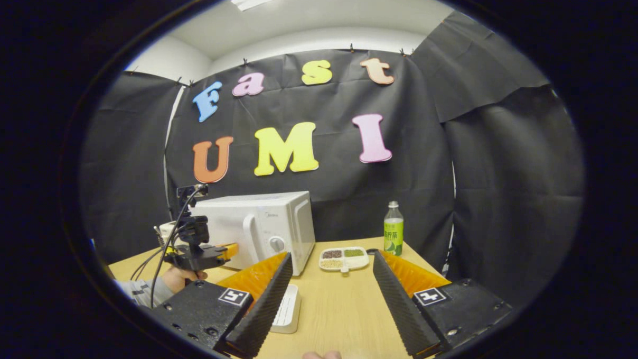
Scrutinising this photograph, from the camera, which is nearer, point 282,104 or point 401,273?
point 401,273

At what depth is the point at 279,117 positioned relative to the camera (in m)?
0.897

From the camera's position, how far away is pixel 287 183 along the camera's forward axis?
2.859ft

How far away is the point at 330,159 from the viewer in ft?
2.795

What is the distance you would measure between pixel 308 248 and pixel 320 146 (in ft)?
1.862

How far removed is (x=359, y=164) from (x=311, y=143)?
0.908ft

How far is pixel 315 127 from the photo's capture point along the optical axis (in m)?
0.877

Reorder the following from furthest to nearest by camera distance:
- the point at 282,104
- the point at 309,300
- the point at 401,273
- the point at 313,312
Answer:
the point at 282,104 > the point at 309,300 > the point at 313,312 > the point at 401,273

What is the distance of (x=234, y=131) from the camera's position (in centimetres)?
90.3

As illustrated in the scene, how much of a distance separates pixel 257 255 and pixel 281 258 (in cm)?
34.9

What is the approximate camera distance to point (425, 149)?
0.779m

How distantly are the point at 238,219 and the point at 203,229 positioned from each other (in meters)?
0.142

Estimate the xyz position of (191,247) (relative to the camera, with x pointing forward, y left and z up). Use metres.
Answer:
(0.250, 0.269, -0.155)

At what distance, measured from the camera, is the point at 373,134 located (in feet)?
2.704

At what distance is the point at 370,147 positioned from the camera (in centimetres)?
82.3

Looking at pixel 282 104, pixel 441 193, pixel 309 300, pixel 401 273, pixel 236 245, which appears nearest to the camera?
pixel 401 273

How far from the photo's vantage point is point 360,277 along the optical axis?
39.3cm

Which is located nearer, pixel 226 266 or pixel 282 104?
pixel 226 266

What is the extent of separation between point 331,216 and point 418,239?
0.518 metres

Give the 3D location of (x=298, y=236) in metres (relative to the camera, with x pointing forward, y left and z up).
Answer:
(0.478, 0.062, -0.193)

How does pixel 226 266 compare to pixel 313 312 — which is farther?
pixel 226 266

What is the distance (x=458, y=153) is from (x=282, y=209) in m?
0.885

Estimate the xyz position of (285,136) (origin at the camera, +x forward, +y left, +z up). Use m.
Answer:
(0.890, 0.185, 0.270)
